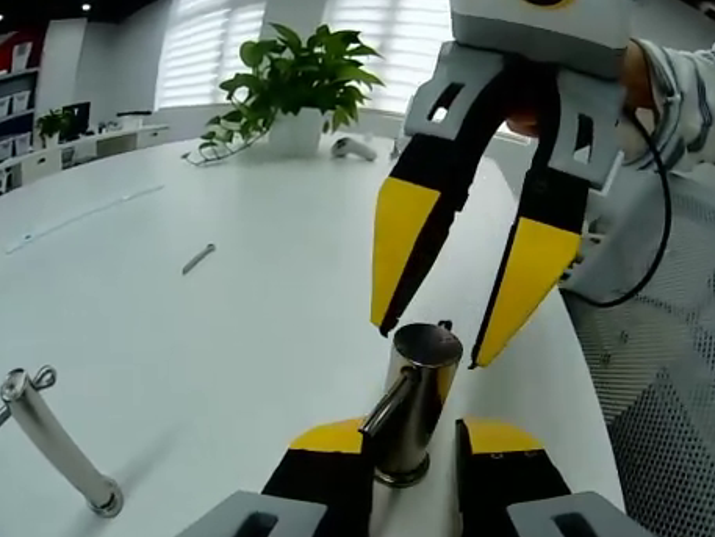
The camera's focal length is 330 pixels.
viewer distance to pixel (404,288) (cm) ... 10
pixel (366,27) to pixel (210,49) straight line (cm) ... 181
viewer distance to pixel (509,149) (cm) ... 204
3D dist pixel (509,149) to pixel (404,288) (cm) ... 235
